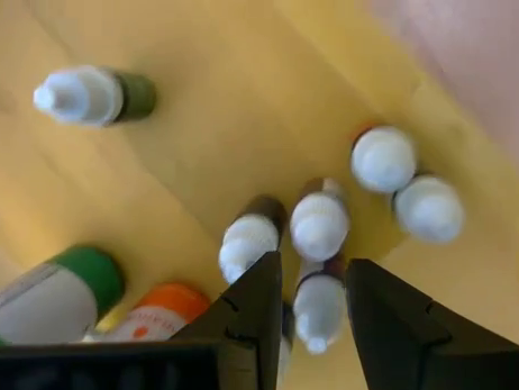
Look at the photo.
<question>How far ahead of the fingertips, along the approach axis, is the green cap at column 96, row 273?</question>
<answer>3.7 cm.</answer>
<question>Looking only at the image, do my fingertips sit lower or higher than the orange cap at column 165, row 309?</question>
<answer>Higher.</answer>
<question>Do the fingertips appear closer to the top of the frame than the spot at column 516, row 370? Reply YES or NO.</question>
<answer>YES.</answer>
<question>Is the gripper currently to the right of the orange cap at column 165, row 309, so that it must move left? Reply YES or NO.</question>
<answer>YES.</answer>
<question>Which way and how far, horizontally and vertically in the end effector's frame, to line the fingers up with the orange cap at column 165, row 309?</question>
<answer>Left by 5.8 cm, then down by 3.3 cm.</answer>
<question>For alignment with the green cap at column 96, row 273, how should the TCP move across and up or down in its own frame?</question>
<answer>Left by 9.0 cm, then down by 2.4 cm.</answer>
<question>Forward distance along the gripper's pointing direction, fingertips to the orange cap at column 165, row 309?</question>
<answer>2.5 cm.</answer>
